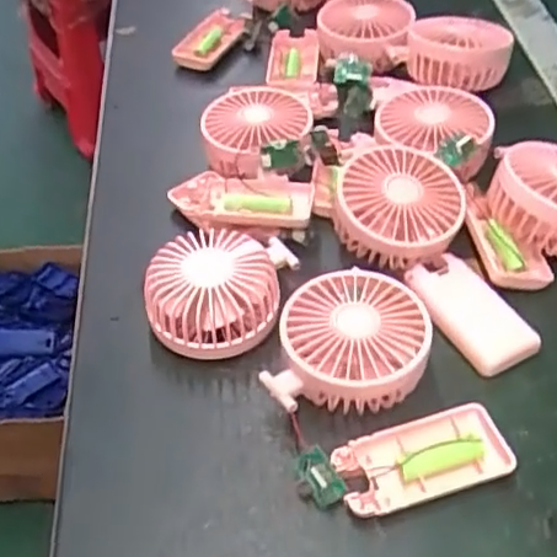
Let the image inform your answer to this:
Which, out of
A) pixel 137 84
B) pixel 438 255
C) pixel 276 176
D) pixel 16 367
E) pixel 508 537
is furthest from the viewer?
pixel 16 367

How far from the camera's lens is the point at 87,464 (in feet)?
1.387

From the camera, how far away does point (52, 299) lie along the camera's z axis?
1.189 meters

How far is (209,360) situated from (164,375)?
3.4 centimetres

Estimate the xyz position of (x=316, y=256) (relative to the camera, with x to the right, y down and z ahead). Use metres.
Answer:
(0.027, -0.016, 0.544)

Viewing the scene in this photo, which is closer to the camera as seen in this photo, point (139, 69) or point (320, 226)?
point (320, 226)

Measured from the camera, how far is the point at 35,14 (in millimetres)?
1638

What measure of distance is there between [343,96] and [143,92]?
19.4 cm

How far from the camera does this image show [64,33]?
1633 millimetres

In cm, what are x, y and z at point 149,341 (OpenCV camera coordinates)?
(-8.6, 4.2, 48.7)

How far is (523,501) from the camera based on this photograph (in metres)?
0.406

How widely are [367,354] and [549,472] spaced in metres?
0.119

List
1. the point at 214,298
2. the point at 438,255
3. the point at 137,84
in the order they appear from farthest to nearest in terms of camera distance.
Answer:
the point at 137,84, the point at 438,255, the point at 214,298

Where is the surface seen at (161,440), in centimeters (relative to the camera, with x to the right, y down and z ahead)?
(-7.0, 9.7, 43.6)

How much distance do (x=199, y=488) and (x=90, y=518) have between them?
62mm

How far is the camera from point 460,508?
1.319 ft

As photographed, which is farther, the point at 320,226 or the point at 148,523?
the point at 320,226

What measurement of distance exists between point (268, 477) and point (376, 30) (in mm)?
465

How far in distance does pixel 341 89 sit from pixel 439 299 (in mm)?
246

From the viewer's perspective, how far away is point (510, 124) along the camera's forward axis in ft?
2.151

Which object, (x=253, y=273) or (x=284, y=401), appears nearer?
(x=284, y=401)

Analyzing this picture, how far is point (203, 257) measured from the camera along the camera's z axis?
0.480 meters

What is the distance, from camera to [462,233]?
514 mm
